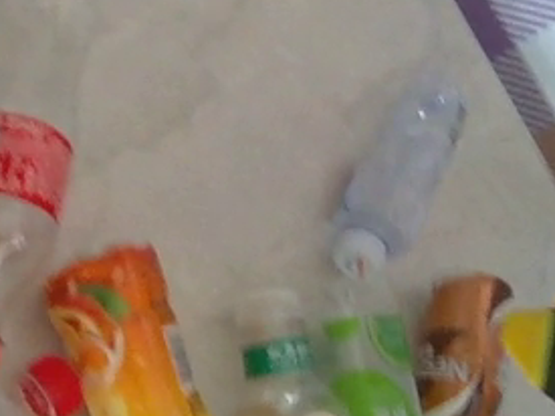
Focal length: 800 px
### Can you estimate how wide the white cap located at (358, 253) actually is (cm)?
Probably around 3.3 cm.

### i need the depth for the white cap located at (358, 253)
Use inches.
Roughly 20.4 in.

